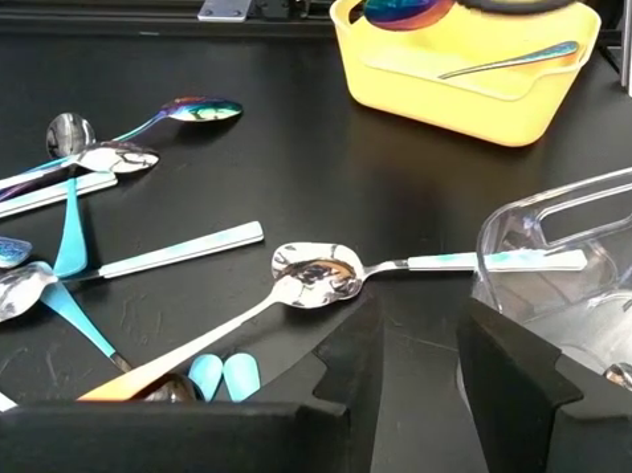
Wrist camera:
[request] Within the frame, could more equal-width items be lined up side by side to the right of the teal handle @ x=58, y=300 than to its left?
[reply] yes
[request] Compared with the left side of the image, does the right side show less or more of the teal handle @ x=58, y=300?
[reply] less
